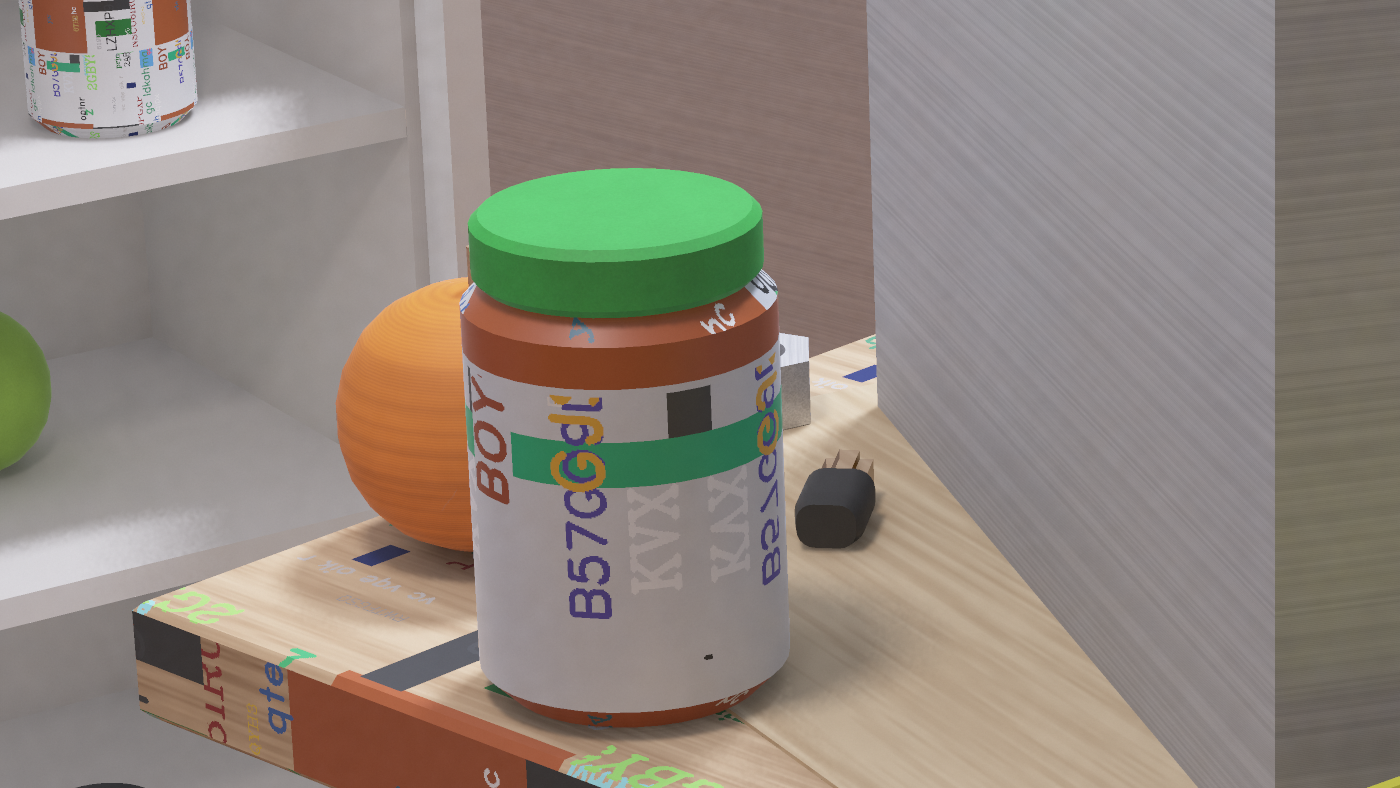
Q: Measure the plug at [836, 501] to the jar at [625, 446], straight line.
A: Just about 13.0 cm.
Q: Measure the spot at pixel [860, 125] to the spot at pixel [545, 506], straight line.
A: Just about 369.7 cm.
Q: Measure the spot at pixel [559, 482] to the spot at pixel [322, 427], straight line.
A: Just about 126.7 cm.
